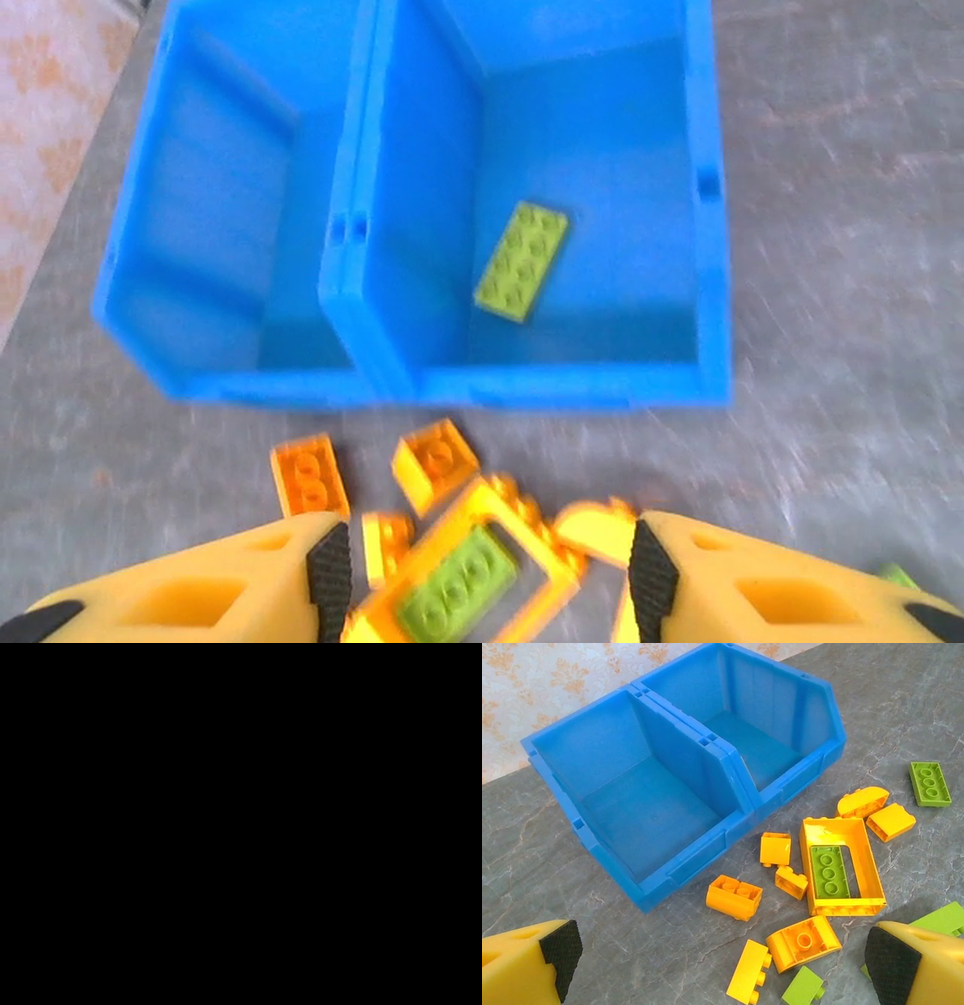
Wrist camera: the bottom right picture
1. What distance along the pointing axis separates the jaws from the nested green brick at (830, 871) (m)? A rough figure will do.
0.19
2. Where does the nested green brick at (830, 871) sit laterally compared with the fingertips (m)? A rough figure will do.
right: 0.11
